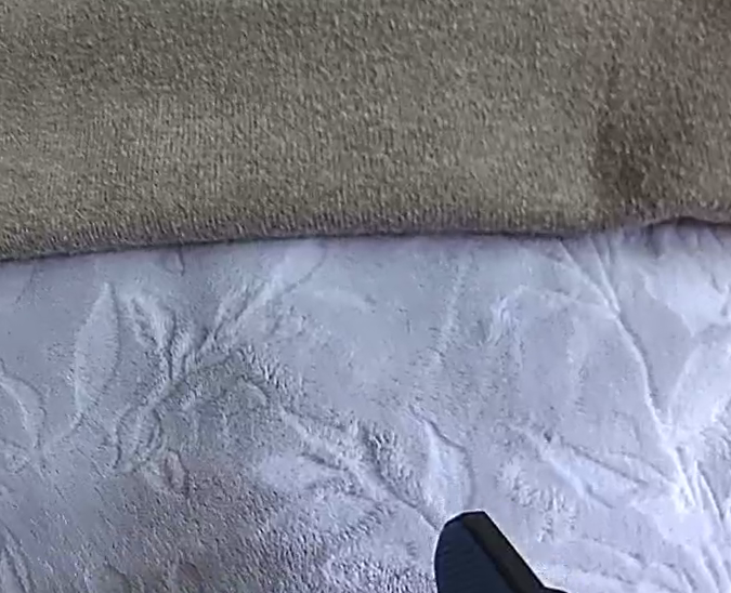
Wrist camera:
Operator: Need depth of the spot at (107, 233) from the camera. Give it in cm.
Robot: 16.8 centimeters
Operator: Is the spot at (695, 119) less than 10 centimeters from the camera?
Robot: no
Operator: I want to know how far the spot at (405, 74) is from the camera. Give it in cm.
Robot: 16.8 centimeters
